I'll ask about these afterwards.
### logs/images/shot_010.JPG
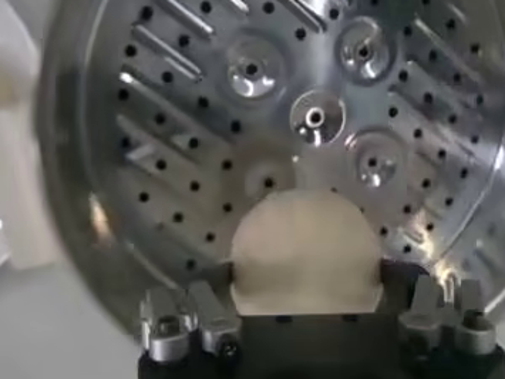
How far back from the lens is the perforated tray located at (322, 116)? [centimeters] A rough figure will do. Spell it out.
Thirty centimetres
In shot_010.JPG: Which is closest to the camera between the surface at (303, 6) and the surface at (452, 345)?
The surface at (452, 345)
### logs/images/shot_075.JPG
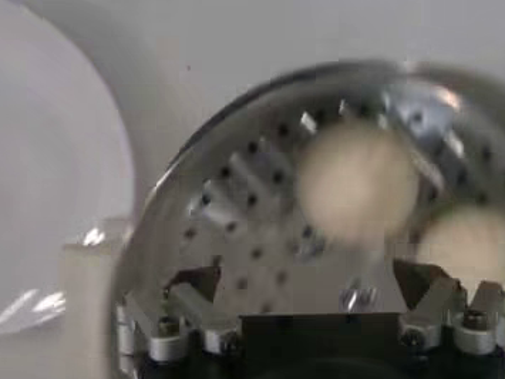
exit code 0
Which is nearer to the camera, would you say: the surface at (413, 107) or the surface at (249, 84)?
The surface at (413, 107)
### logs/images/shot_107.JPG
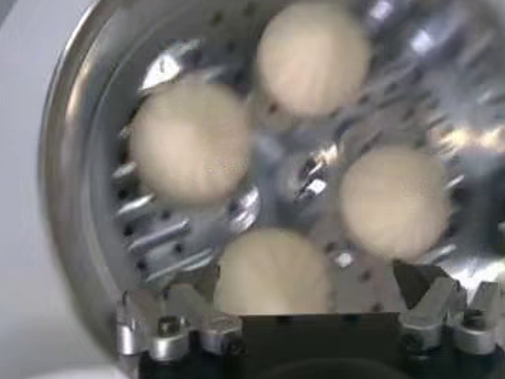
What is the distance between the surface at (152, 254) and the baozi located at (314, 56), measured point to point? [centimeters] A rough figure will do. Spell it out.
Sixteen centimetres
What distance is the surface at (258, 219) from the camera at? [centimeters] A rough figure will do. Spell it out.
Thirty-one centimetres
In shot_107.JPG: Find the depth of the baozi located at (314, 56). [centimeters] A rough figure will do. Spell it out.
Twenty-eight centimetres
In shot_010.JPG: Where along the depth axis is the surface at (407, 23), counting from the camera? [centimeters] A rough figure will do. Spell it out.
Twenty-nine centimetres
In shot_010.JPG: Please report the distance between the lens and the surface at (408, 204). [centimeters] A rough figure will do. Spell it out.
Thirty-two centimetres
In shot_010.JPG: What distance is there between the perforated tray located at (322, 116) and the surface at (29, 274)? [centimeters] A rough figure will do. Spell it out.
Thirty-two centimetres
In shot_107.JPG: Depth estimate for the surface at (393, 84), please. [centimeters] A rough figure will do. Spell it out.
Thirty-three centimetres
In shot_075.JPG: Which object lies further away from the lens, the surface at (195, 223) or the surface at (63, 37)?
The surface at (63, 37)
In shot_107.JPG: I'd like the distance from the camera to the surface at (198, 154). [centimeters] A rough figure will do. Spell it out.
Twenty-seven centimetres
